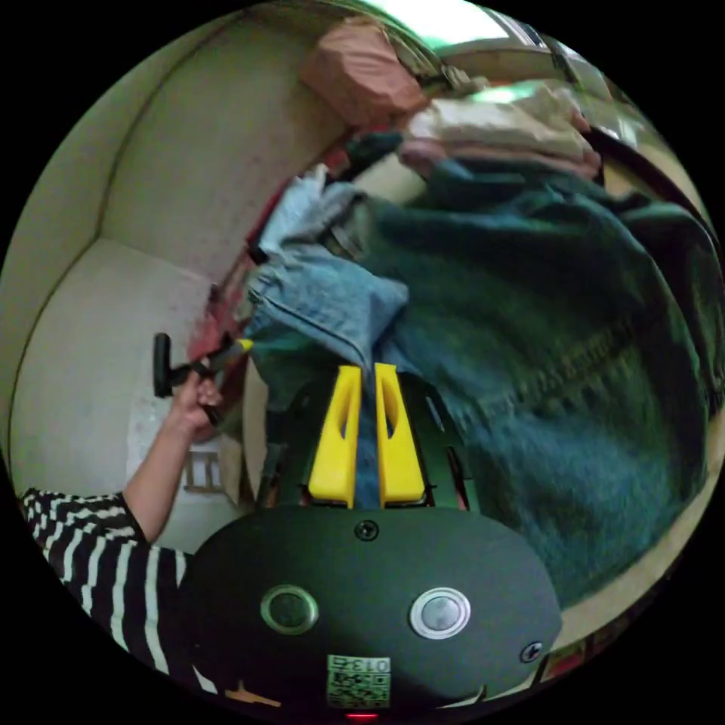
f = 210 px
distance the surface at (409, 490) to the surface at (260, 239) (mm): 791
estimated depth of the surface at (473, 254) (mm): 194
the surface at (442, 359) camera distance (mm): 210
the surface at (409, 490) z-depth (mm): 58
the surface at (477, 318)/the surface at (325, 463) closer to camera: surface at (325, 463)
depth reading for the surface at (260, 239) (mm): 586
the surface at (194, 343) depth (from camera) (mm): 1228
